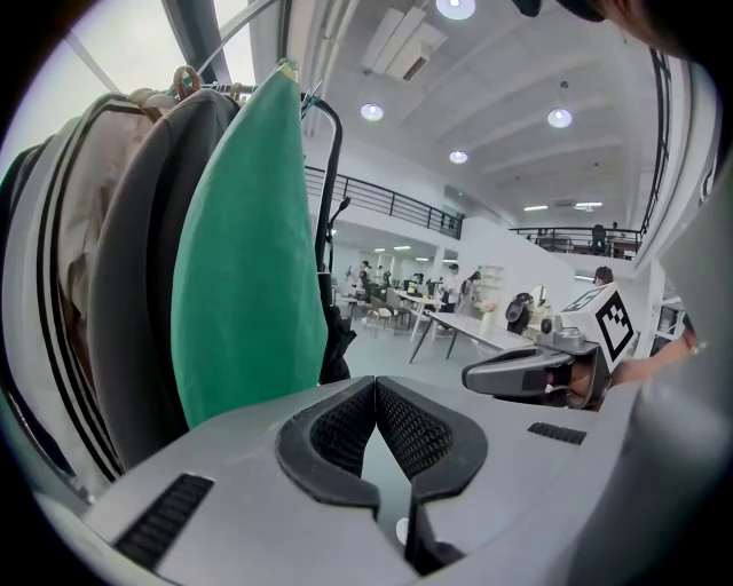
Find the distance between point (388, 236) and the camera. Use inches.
207.6 inches

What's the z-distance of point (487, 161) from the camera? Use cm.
401.2 centimetres

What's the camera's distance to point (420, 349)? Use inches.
105.2 inches

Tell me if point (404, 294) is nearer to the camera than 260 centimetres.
no

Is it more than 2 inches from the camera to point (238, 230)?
yes

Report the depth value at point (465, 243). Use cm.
578.8 centimetres

